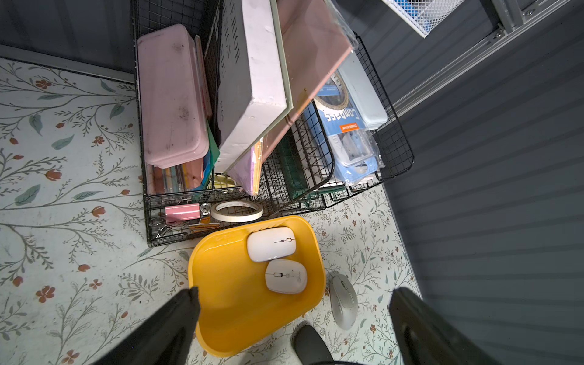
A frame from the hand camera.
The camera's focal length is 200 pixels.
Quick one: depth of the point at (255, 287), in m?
0.38 m
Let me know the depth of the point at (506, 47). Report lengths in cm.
51 cm
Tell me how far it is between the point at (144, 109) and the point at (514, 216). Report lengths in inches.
32 in
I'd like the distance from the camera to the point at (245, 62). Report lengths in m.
0.20 m
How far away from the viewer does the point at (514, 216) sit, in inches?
20 in
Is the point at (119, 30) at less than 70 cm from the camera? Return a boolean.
True
